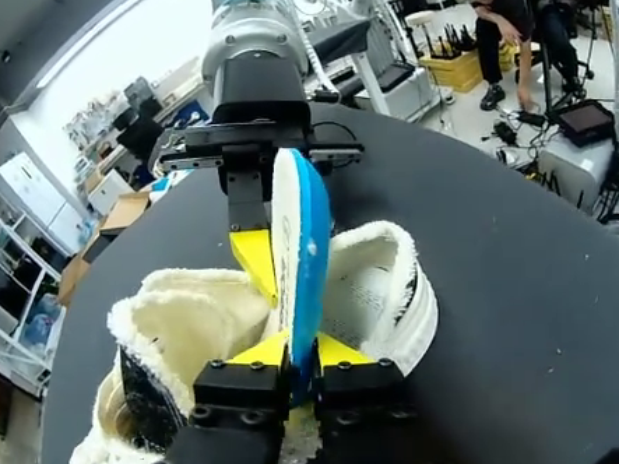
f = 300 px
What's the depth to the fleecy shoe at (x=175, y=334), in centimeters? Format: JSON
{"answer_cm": 11.2}
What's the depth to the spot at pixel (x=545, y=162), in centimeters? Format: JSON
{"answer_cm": 69.2}
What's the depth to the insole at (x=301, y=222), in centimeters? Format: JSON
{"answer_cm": 9.1}
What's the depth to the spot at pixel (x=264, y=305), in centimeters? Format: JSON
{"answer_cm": 14.6}
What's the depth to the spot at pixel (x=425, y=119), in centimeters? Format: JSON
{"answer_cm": 165.9}
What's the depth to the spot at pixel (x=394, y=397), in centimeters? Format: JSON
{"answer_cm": 7.3}
